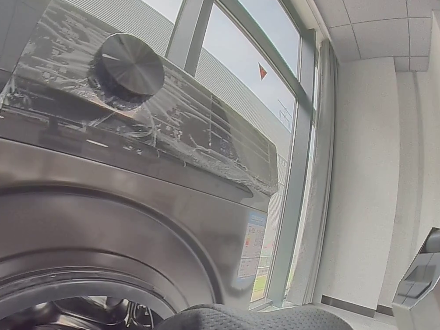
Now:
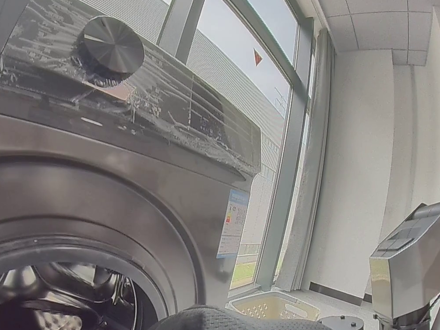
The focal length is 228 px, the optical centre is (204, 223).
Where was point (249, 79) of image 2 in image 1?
[254, 93]
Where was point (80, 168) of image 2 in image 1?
[99, 196]
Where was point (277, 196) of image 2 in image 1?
[286, 210]
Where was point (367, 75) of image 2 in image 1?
[371, 84]
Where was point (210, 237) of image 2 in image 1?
[230, 261]
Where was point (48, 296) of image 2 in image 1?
[60, 319]
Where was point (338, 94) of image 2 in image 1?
[342, 104]
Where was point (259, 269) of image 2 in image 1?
[270, 283]
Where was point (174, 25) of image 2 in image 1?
[180, 42]
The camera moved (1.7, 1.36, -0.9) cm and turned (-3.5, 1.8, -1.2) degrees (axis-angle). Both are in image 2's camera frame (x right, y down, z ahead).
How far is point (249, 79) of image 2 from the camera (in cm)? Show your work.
Match in image 1: (254, 93)
Lens distortion: too large to triangulate
Depth by eye: about 144.4 cm
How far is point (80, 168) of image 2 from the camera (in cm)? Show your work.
Match in image 1: (99, 196)
Lens distortion: too large to triangulate
Depth by eye: about 17.9 cm
